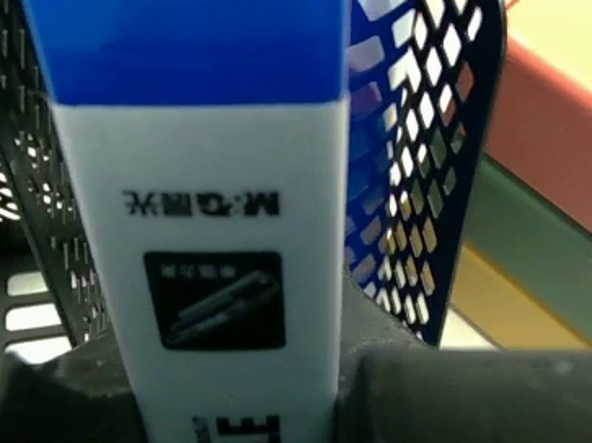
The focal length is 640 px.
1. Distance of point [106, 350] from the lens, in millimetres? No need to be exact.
Relative to the camera, point [106, 350] sits at a depth of 82 millimetres.
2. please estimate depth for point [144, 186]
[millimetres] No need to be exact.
The distance between the lens and point [144, 186] is 54 millimetres.
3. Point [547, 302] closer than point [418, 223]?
No
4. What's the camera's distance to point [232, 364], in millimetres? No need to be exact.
Along the camera's viewing axis, point [232, 364] is 66 millimetres out.
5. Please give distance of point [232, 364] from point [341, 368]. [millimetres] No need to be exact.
The Euclidean distance from point [232, 364] to point [341, 368] measures 14 millimetres.
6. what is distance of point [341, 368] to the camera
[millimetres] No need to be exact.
Point [341, 368] appears at a camera distance of 74 millimetres.
